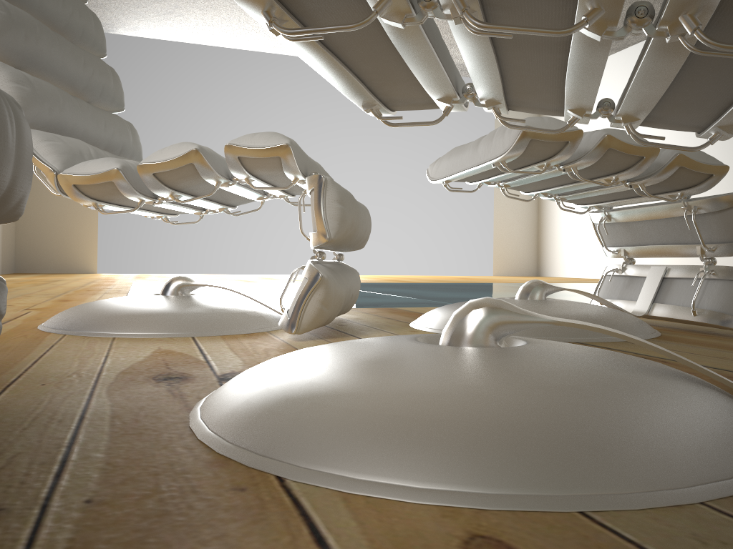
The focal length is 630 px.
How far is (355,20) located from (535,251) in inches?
310

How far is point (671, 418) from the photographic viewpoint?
0.45m

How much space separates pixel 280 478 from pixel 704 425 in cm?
30

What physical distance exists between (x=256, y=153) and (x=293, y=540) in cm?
90

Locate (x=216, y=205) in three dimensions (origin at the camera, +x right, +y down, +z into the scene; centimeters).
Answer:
(-36, -12, 150)

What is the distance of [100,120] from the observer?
4.88ft

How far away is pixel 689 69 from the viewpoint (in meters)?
0.55

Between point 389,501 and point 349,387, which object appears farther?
point 349,387

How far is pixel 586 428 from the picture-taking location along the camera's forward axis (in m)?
0.42

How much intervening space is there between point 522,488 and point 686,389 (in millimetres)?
219

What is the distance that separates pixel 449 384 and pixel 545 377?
3.1 inches

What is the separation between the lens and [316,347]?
69 centimetres

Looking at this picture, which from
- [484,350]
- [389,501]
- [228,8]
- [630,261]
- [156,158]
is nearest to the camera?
[389,501]

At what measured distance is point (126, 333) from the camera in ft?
3.86

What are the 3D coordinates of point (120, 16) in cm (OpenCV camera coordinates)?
(-232, -226, 599)

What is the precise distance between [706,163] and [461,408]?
1039mm

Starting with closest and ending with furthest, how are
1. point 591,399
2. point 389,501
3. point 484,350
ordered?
point 389,501 < point 591,399 < point 484,350

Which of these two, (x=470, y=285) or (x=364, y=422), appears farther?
(x=470, y=285)

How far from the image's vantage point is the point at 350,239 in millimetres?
1312

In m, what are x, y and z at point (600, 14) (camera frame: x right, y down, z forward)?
(0.17, -0.17, 0.45)

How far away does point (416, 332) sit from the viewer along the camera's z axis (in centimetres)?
131

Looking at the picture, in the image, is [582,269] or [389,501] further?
[582,269]

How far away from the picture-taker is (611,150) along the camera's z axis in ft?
3.99
